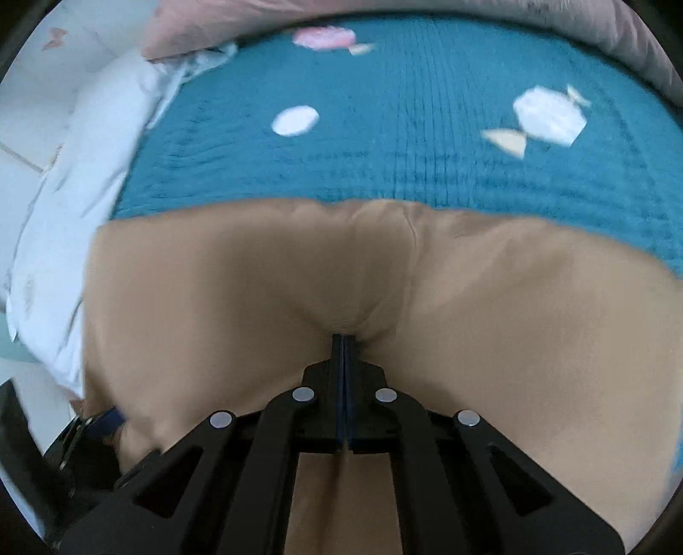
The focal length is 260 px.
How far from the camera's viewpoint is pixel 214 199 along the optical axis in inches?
8.12

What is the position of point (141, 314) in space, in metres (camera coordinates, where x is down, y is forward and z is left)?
(0.022, 0.146, 0.140)

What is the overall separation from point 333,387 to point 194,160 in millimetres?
269

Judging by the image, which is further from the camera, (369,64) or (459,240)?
(369,64)

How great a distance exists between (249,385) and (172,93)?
47.0cm

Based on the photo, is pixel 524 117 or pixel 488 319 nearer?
pixel 488 319

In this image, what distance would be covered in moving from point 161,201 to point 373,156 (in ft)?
0.740

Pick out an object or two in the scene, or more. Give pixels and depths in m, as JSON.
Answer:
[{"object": "tan garment", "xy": [490, 299], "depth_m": 0.108}]

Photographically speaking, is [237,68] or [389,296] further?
[237,68]

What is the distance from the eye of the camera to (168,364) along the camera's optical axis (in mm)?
133

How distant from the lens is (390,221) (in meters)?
0.124

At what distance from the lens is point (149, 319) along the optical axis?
14.3 cm

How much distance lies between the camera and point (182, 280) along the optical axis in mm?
142

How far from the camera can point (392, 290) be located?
0.119 m

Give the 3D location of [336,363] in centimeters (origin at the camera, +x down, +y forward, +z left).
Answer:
(3.1, 9.6, 0.2)

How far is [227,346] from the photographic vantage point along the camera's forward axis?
0.128m

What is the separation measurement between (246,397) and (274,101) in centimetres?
26.2

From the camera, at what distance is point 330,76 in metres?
0.208
